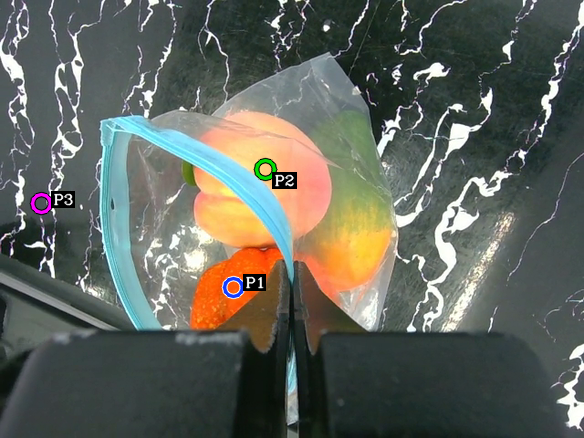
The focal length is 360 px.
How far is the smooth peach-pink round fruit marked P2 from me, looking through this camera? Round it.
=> 16 cm
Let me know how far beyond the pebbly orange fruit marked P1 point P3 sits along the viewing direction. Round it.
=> 15 cm
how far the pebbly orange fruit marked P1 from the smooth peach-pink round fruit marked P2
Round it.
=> 6 cm
